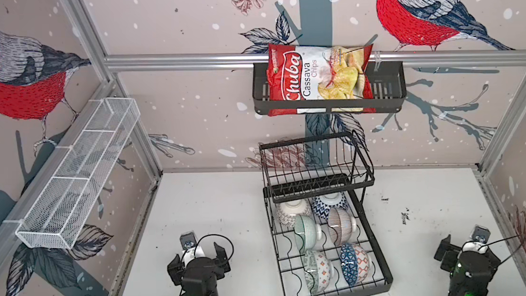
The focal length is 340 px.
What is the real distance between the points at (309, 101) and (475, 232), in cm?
51.3
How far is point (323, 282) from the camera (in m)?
0.859
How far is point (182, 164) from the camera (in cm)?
126.3
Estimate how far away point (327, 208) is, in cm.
104.3
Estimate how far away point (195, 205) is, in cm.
114.0
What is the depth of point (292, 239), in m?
1.028
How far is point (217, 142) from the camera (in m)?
1.194
